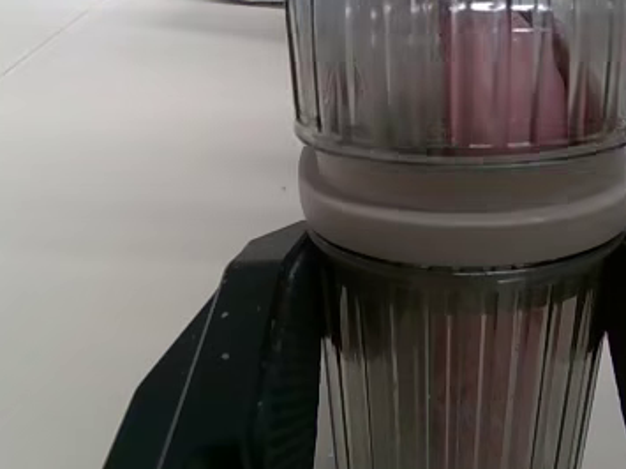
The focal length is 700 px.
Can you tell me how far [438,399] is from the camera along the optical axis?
8.6 centimetres

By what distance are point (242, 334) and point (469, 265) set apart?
0.03 meters

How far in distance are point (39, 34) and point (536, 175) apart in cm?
34.3

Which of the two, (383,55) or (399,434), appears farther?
(399,434)

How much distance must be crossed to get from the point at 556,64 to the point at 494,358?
3.5 centimetres

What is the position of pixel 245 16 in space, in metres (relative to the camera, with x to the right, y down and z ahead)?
(-0.035, -0.114, 0.359)

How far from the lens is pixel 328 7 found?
7.5cm

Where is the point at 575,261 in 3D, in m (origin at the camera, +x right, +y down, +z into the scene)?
(0.030, 0.003, 0.075)

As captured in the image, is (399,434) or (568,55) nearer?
(568,55)

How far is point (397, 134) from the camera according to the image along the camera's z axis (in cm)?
7.2

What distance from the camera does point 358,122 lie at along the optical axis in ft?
0.24

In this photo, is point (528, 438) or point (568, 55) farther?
point (528, 438)

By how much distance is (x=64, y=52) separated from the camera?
34.0 cm

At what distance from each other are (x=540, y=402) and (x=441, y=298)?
0.073 feet

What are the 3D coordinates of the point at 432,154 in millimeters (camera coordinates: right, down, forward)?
(13, -8, 71)

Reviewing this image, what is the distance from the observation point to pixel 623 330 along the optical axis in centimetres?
8.2

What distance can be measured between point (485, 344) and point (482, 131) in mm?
26

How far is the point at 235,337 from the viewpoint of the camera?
6.9 centimetres

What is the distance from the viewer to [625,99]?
0.236 feet

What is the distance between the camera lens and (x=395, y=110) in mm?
72

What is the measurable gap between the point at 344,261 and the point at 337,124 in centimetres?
1.7
